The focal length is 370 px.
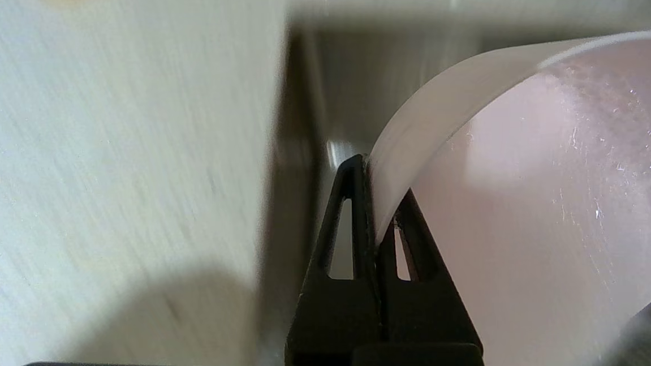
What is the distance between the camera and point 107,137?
22.2cm

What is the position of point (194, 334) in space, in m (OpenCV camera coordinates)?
(-0.068, 0.078, 0.190)

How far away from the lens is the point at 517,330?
14.4 centimetres

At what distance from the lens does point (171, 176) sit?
215 mm

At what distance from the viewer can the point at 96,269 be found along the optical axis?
199mm

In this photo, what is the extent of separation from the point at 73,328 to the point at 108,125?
115mm

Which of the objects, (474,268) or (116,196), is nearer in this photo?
(474,268)

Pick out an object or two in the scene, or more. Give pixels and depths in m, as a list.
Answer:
- pale pink bowl (532, 232): 0.152 m

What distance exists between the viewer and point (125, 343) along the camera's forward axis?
188 mm

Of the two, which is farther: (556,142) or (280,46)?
(280,46)

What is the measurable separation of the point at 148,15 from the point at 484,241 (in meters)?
0.249

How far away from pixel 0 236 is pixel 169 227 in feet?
0.301

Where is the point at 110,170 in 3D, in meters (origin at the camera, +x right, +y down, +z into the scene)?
(-0.125, -0.007, 0.216)

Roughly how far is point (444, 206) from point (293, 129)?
0.129m

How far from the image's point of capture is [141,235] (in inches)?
8.06

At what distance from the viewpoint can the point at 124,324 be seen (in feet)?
0.627

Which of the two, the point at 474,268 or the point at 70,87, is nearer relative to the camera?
the point at 474,268

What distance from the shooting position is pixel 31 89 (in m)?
0.230
